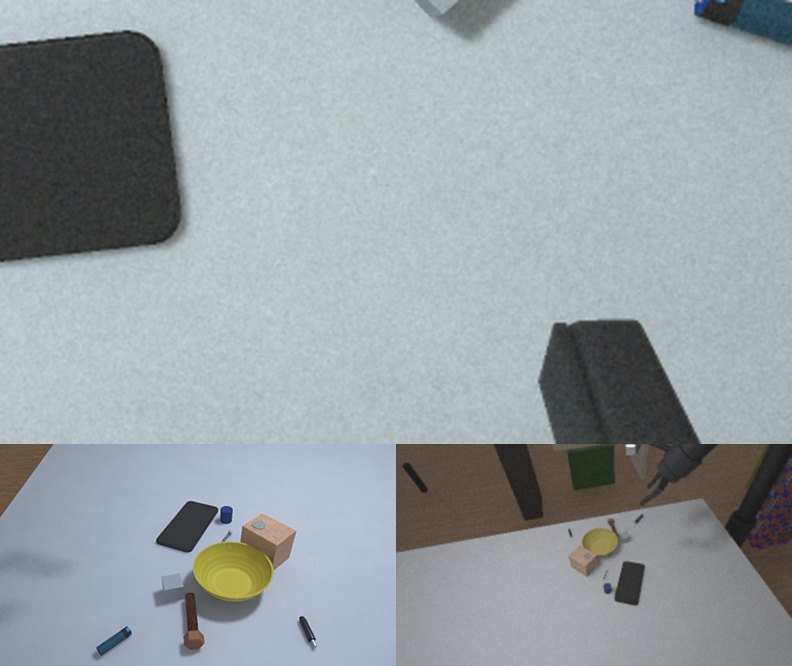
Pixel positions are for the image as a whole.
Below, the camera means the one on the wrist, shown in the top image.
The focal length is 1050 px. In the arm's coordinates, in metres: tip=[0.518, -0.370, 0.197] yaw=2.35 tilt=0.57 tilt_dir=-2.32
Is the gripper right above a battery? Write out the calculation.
Battery: pixel (771, 18)
Spot straight below the gripper: (271, 142)
Error right in the image ≈ 0.173 m
Error up in the image ≈ 0.040 m
Image right, in the arm's axes = (cos(yaw), sin(yaw)) = (cos(2.35), sin(2.35)) = (-0.703, 0.711)
Image up, in the arm's axes = (-sin(yaw), cos(yaw)) = (-0.711, -0.703)
Move = error right × image right + error up × image up = 0.173 × (-0.703, 0.711) + 0.040 × (-0.711, -0.703) = (-0.150, 0.095) m
Target = tip + move = (0.518, -0.370) + (-0.150, 0.095) = (0.368, -0.275) m
Distance to move = √((-0.150)² + 0.095²) = 0.178 m
Lined up (within 0.02 m)? 0.178 ≥ 0.02, so no
